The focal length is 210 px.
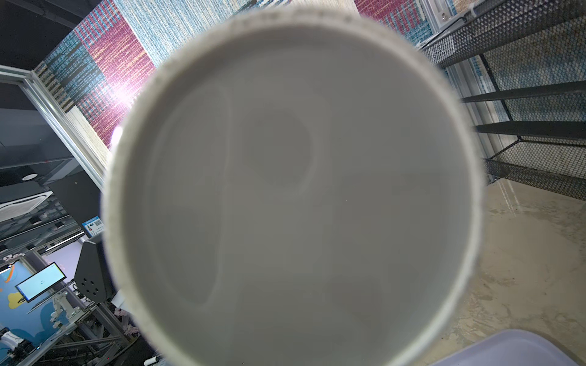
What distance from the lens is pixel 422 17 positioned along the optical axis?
1.728 feet

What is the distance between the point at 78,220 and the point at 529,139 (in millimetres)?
1291

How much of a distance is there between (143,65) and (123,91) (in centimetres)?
9.4

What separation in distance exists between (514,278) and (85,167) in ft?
3.434

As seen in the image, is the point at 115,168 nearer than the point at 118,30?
Yes

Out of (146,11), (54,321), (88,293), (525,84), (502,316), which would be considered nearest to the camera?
(502,316)

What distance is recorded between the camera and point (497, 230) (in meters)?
0.428

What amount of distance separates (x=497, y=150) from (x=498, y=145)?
0.011 meters

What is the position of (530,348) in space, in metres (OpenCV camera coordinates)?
(0.311, 0.204, 0.266)

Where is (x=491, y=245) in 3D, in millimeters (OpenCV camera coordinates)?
(401, 122, 409)

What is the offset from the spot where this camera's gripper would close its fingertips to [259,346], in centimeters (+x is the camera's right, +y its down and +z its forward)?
(-0.6, -1.6, -4.9)

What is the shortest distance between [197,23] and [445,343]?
83.2cm

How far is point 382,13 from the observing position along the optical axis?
53.0 cm

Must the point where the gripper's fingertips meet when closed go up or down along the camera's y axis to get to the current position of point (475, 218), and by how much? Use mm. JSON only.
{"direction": "up", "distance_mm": 42}

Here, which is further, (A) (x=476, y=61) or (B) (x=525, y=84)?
(A) (x=476, y=61)

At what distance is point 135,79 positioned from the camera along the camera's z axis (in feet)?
1.934

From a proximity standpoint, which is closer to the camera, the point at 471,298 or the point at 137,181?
the point at 137,181

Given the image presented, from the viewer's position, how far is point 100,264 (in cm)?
31.5

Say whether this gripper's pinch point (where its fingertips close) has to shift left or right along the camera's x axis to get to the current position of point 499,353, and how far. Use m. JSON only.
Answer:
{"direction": "right", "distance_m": 0.285}

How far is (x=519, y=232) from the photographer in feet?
1.309

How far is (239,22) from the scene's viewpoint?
39mm

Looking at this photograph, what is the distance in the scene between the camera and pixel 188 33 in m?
0.557

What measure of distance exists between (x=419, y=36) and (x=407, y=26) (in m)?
0.039

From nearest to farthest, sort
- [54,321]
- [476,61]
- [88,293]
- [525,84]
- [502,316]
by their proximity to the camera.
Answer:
[502,316] < [88,293] < [525,84] < [476,61] < [54,321]

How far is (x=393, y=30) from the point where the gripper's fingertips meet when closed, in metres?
0.668

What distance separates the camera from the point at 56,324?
2088 millimetres

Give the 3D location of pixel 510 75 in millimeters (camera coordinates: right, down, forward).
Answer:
(467, -208, 435)
